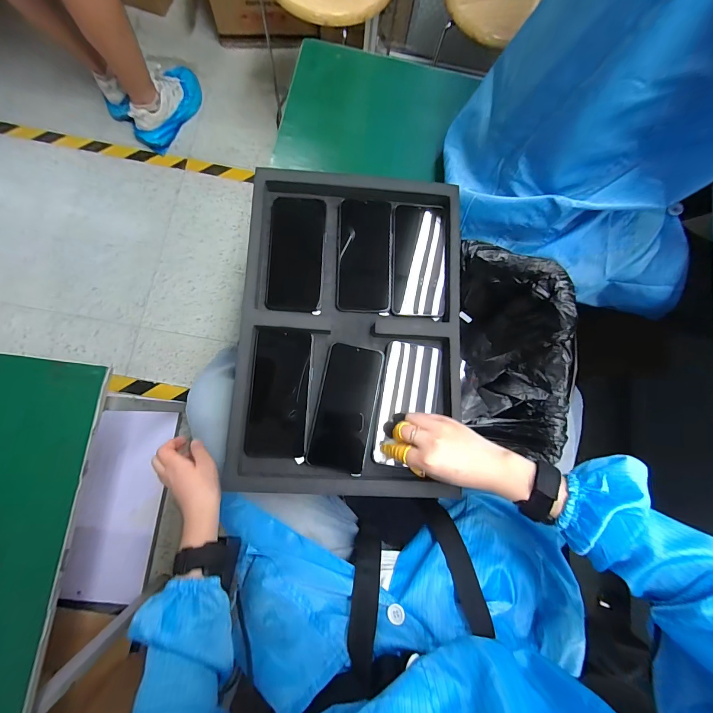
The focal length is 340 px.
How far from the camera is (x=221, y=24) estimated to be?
1.141m

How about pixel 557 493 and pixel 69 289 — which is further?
pixel 69 289

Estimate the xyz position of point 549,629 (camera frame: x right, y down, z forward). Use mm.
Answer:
(236, 334, 413)

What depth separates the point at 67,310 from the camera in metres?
1.015

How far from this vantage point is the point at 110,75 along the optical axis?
99.3cm

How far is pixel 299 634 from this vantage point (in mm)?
390

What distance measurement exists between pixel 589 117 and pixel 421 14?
3.717 ft

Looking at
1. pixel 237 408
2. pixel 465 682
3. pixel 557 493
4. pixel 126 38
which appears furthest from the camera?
pixel 126 38

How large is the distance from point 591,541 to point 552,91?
48.4 cm

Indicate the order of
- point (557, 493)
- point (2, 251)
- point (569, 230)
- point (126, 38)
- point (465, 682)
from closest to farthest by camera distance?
point (465, 682) → point (557, 493) → point (569, 230) → point (126, 38) → point (2, 251)

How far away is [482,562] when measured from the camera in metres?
0.420

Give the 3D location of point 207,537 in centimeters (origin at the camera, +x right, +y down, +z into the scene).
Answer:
(-17.8, 21.6, 40.1)

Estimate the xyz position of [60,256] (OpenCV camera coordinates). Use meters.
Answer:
(-0.922, -0.311, 1.053)

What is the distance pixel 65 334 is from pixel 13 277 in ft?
0.828

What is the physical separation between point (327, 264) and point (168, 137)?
41.77 inches

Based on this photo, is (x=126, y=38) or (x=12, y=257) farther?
(x=12, y=257)

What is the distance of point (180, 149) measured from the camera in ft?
3.760

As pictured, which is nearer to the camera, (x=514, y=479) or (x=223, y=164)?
(x=514, y=479)

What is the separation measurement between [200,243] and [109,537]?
869 millimetres

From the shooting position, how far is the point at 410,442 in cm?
37.6

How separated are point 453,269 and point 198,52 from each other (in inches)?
56.19

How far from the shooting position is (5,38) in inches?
43.56

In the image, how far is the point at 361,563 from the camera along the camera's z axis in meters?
0.427
